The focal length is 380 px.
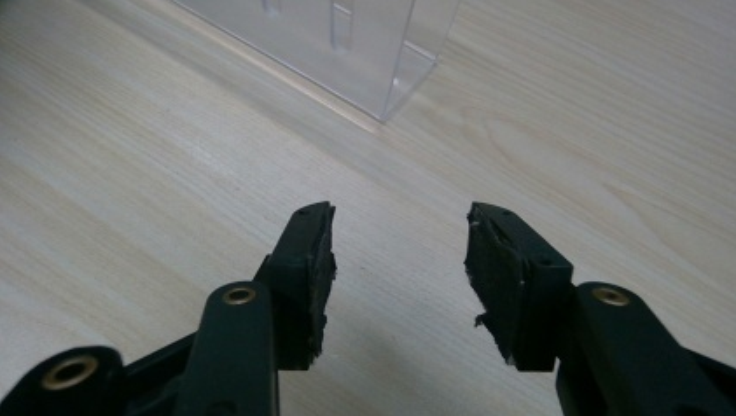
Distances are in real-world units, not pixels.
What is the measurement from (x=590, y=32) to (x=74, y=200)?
322 millimetres

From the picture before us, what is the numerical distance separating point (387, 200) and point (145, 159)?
10.6 centimetres

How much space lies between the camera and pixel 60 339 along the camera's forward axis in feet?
0.406

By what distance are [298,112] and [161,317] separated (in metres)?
0.109

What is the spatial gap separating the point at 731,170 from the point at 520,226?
0.222 meters

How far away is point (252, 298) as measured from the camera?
0.214ft

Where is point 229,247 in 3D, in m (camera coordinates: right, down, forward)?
(-0.054, 0.015, 0.149)

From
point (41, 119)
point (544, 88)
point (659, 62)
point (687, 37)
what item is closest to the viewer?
point (41, 119)

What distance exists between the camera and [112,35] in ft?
0.636

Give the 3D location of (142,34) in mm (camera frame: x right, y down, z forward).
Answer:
(-119, -91, 198)

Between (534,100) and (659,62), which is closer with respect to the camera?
(534,100)

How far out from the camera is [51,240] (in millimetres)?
139

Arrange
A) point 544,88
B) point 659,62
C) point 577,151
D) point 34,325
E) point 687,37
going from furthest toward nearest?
point 687,37 → point 659,62 → point 544,88 → point 577,151 → point 34,325

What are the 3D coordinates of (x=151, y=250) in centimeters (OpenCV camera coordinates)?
(-8.2, 1.6, 14.3)

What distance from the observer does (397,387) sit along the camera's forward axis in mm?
134

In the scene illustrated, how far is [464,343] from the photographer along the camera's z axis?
0.476ft

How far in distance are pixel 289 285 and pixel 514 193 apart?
0.474 ft

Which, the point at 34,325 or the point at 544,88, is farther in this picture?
the point at 544,88

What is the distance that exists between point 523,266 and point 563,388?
23mm

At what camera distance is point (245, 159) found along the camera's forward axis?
170mm

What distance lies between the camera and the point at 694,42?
28.4cm

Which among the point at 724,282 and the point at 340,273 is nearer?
the point at 340,273

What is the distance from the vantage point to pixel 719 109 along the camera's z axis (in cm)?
24.7
